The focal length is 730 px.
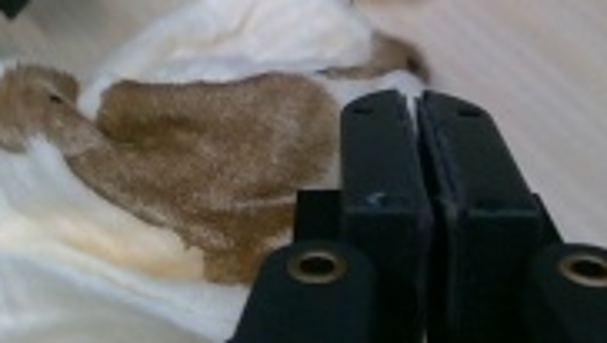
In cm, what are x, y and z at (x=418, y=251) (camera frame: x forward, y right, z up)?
(7.7, 1.2, -0.8)

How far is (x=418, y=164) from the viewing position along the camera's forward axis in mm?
86

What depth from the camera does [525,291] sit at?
0.235 ft

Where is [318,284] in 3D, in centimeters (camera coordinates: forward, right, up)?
(6.9, 0.2, -1.0)

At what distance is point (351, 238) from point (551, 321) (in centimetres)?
2.2

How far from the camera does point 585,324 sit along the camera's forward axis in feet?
0.205

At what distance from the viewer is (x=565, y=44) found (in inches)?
8.40

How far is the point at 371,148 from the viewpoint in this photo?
8.9 cm

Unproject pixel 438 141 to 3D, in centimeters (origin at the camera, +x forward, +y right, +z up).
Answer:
(9.2, 1.7, 0.4)

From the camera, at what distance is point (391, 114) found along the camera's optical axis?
100 millimetres

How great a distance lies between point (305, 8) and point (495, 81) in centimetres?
6.0

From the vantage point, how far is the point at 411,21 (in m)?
0.222

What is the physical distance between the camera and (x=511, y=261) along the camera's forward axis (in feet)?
0.246

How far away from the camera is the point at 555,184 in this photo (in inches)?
7.53
